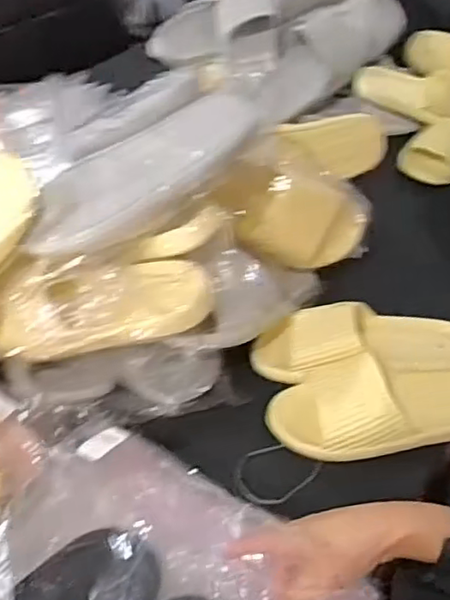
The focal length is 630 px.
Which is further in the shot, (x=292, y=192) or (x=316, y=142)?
(x=316, y=142)

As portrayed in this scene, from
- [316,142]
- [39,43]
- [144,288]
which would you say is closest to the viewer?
[144,288]

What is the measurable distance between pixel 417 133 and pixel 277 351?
588 mm

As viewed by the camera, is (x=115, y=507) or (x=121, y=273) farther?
(x=121, y=273)

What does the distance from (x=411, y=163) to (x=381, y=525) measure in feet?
2.621

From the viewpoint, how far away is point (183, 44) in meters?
1.314

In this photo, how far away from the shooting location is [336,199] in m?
0.739

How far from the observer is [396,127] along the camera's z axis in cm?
112.2

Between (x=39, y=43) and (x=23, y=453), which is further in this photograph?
(x=39, y=43)

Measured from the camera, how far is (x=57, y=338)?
2.013 feet

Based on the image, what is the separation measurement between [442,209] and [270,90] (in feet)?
1.308

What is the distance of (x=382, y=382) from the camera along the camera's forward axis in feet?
1.990

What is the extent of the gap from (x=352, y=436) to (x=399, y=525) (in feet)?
0.647

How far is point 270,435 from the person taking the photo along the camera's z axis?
0.647 metres

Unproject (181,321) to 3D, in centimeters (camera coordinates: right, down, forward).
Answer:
(-4.0, 2.1, 59.8)

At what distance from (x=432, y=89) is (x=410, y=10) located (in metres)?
0.334

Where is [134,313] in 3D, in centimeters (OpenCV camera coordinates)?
(-8.5, 1.5, 61.3)

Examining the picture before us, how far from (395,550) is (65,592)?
0.734ft

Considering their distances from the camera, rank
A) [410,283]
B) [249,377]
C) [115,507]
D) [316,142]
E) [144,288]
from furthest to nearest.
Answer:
1. [410,283]
2. [316,142]
3. [249,377]
4. [144,288]
5. [115,507]

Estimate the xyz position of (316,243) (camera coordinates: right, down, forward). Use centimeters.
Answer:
(11.1, -6.5, 76.0)

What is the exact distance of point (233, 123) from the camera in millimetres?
667

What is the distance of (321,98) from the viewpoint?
1173 millimetres

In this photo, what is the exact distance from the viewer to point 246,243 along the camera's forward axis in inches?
30.87
